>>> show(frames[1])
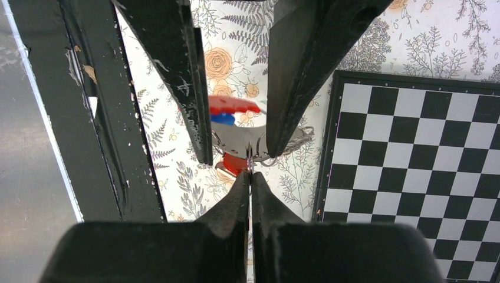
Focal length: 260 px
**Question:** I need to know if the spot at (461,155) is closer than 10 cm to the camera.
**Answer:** No

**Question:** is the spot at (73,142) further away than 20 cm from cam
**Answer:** Yes

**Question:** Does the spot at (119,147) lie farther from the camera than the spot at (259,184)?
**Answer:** Yes

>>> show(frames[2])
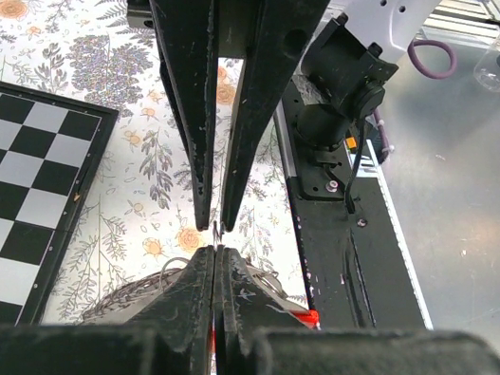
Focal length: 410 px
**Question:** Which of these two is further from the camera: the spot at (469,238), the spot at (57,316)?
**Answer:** The spot at (469,238)

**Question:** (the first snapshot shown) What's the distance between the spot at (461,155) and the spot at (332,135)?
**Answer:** Approximately 18.2 cm

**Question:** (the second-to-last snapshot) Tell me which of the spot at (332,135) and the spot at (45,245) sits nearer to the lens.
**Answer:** The spot at (332,135)

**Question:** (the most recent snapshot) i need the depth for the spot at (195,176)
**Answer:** Approximately 14.9 cm

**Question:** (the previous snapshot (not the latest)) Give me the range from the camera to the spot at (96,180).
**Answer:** Approximately 36.5 cm

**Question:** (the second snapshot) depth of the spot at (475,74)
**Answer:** Approximately 71.8 cm

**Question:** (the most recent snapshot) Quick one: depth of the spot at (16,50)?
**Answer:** Approximately 48.7 cm

